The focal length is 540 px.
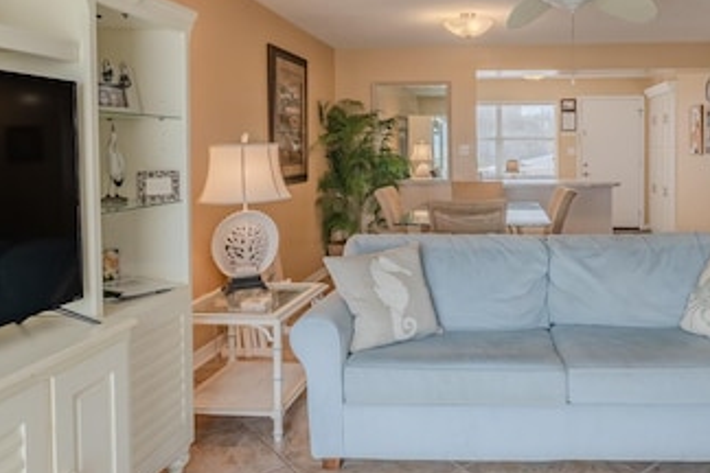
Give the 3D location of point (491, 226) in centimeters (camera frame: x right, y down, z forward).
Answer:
(95, -8, 357)

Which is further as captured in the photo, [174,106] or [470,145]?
[470,145]

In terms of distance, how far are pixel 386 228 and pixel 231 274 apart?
240 centimetres

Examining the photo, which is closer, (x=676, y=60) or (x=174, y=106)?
(x=174, y=106)

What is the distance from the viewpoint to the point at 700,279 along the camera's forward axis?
2274 millimetres

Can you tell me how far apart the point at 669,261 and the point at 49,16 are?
2.59 m

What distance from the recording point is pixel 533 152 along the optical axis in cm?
816

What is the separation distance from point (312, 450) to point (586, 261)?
1432 millimetres

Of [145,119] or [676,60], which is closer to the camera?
[145,119]

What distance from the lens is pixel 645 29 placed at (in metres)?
4.36

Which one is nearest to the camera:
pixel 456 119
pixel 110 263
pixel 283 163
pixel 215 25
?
pixel 110 263

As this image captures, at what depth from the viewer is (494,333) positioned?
2.45m

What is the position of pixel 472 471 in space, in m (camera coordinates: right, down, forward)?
(0.49, 0.92, 2.23)

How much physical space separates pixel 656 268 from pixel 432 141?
5.07m

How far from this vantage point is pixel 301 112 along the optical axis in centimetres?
498

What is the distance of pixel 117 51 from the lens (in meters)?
2.32

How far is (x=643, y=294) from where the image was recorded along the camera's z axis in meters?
2.36

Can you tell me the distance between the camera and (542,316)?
8.24ft

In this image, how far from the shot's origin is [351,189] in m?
5.43

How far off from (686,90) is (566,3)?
4.86m

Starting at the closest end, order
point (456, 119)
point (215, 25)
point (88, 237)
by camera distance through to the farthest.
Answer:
1. point (88, 237)
2. point (215, 25)
3. point (456, 119)

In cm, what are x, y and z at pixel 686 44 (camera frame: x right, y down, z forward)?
(344, -198, 484)

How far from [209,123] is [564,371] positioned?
8.49 ft
